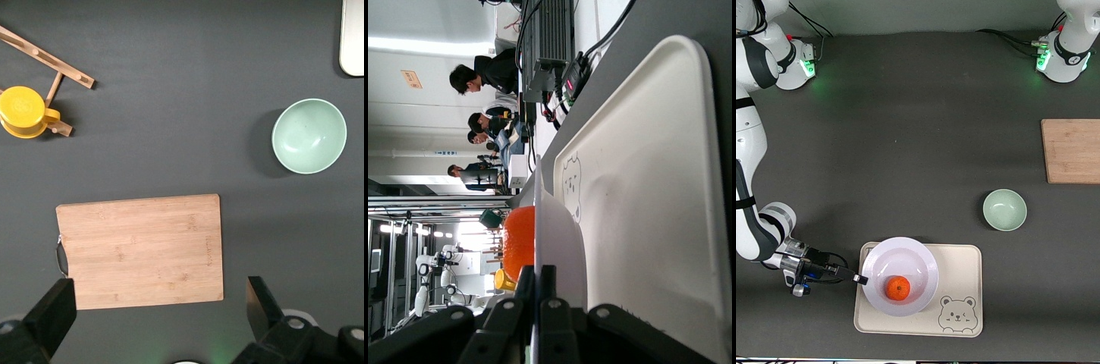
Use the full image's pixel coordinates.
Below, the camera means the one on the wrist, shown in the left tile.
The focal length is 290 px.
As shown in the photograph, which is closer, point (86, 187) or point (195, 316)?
point (86, 187)

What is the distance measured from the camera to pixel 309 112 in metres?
0.549

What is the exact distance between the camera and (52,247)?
0.619 metres

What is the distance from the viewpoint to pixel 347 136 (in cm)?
58.1

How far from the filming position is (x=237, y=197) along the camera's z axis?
0.602 metres

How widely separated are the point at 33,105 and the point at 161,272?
0.400 metres

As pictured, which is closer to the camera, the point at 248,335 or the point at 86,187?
the point at 86,187

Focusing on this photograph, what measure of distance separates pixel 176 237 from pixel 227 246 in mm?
113

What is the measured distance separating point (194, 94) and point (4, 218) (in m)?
0.462

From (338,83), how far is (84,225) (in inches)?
22.45

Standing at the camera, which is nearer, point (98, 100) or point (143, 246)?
point (98, 100)

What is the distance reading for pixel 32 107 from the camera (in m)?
0.464

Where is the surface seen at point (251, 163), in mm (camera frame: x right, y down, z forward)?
(138, -37, 589)

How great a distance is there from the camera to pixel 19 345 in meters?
0.092

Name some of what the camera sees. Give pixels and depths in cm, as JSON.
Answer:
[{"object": "wooden cutting board", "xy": [140, 250], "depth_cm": 61.0}]

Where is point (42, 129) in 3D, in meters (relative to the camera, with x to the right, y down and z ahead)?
(-0.246, -0.093, 0.514)

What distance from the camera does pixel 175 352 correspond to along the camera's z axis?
0.678 metres

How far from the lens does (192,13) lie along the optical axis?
53.0 centimetres
